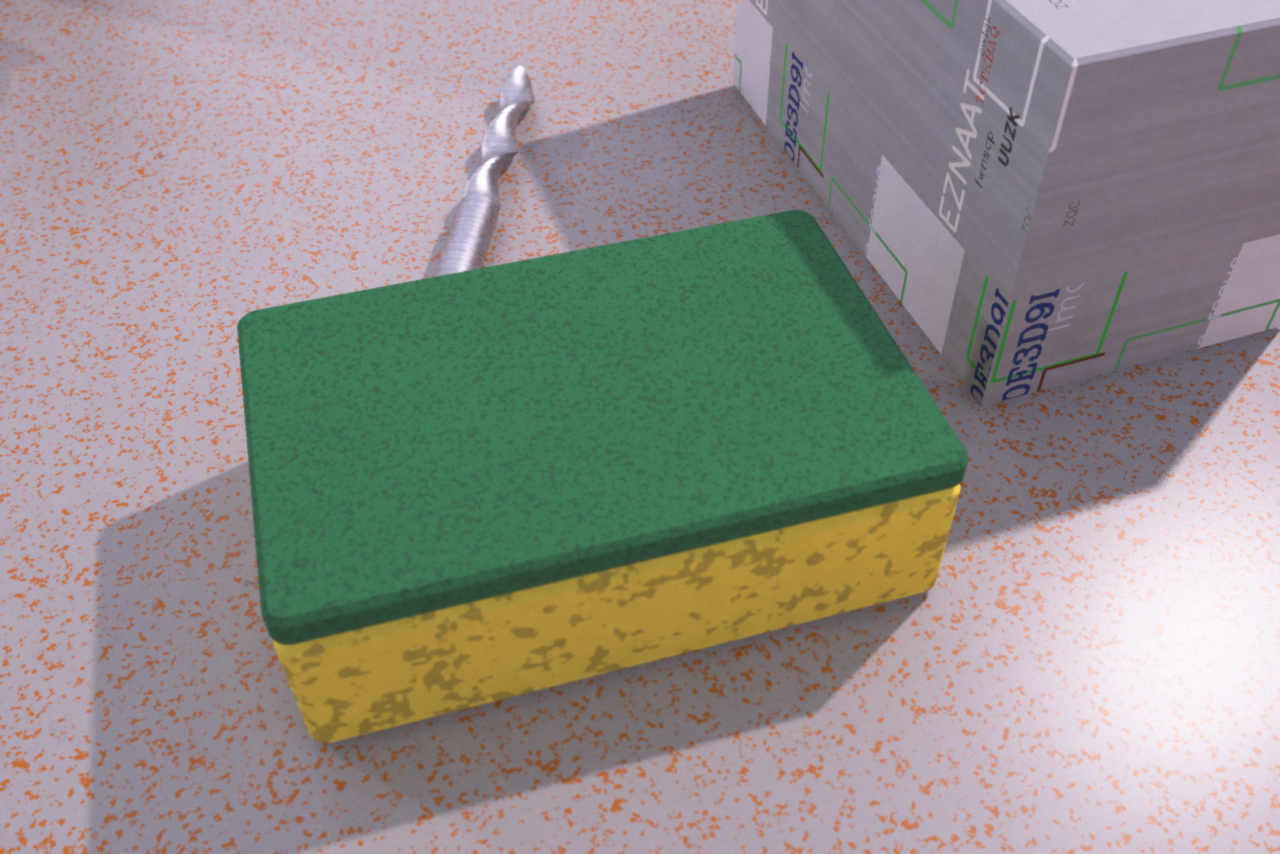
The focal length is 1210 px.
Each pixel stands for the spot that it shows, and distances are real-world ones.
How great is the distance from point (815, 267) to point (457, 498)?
0.257 ft

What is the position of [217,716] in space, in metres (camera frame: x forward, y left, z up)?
(0.190, 0.066, -0.045)

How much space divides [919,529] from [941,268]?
0.068 meters

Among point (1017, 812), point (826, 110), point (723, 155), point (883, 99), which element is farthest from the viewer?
point (723, 155)

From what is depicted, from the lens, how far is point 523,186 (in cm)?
28.9

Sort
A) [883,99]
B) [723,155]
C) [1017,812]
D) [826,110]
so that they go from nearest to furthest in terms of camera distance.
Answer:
[1017,812], [883,99], [826,110], [723,155]

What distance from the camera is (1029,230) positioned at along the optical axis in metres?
0.204

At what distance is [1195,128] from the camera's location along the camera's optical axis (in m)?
0.201

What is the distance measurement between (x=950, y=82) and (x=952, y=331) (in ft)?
0.159

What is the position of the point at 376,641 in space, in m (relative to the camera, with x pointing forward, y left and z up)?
(0.170, 0.037, -0.030)

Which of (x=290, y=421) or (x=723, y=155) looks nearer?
(x=290, y=421)

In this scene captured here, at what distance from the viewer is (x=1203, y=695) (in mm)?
190

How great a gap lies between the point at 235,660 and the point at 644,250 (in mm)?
99

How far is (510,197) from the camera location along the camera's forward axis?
0.286 metres

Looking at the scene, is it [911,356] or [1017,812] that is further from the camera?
[911,356]

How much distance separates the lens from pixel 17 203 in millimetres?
287

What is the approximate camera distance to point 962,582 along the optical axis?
0.676ft

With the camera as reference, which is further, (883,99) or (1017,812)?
(883,99)

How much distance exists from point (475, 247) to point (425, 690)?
11.1cm

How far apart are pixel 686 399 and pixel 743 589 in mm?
31

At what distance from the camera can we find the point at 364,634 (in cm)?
16.9

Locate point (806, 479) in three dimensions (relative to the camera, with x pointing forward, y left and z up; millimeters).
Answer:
(178, -25, -8)

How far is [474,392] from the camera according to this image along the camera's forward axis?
192 millimetres
